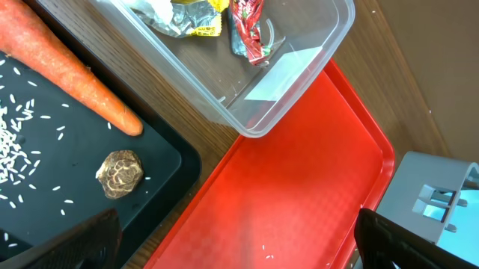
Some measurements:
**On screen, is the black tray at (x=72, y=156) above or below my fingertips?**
The black tray at (x=72, y=156) appears above the fingertips in the 2D image.

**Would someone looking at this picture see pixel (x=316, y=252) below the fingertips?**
Yes.

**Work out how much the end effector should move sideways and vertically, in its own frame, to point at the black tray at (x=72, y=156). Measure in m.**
To line the gripper up with the black tray at (x=72, y=156) in its own frame, it should move 0.156 metres to the left and 0.044 metres down.

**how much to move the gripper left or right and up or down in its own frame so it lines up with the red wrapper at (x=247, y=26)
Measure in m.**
Move 0.009 metres to the right and 0.062 metres up.

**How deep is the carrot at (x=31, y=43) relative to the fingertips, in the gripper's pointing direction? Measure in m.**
Estimated 0.119 metres.

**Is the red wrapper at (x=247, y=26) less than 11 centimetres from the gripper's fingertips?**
No

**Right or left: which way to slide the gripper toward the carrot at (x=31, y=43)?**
Easy: left.

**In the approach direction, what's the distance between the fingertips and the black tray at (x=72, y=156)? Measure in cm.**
I'd say 12.1 centimetres.

